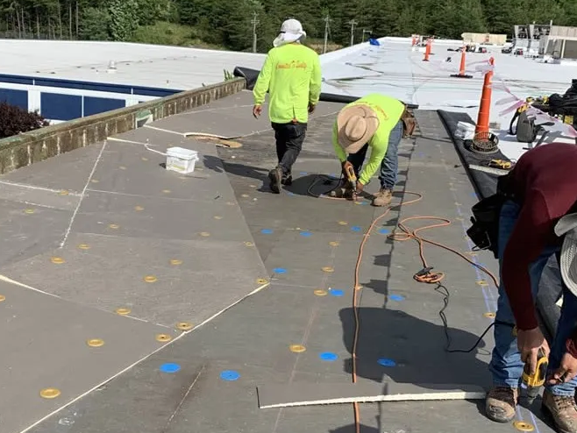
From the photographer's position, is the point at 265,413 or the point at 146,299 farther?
the point at 146,299

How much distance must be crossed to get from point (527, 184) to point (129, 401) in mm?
1783

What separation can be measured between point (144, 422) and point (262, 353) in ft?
2.66

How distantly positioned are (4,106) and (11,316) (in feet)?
73.9

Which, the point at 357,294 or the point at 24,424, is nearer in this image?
the point at 24,424

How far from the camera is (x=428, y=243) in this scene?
5386mm

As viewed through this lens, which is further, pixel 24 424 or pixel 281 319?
pixel 281 319

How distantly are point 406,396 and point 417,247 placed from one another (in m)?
2.29

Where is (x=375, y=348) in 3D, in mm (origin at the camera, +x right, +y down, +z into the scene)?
(431, 653, 3617)

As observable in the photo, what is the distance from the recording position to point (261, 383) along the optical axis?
3.20 m

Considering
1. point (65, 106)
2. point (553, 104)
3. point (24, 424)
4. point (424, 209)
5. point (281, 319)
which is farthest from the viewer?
point (65, 106)

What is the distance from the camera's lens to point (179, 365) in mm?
3296

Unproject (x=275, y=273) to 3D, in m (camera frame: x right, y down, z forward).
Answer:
(-0.08, 0.36, 4.60)

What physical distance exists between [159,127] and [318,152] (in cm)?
211

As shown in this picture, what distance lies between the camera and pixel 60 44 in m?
39.7

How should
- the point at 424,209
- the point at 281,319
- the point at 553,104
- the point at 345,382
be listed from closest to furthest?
the point at 345,382 → the point at 281,319 → the point at 424,209 → the point at 553,104

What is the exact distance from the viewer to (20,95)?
82.4 ft

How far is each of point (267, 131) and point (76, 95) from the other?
15802 millimetres

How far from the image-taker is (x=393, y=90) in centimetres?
1667

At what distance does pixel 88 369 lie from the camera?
10.4ft

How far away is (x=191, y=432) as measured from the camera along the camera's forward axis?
9.14 ft

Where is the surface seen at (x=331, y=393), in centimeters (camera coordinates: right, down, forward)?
(18, 75, 309)

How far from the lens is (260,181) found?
7.07m
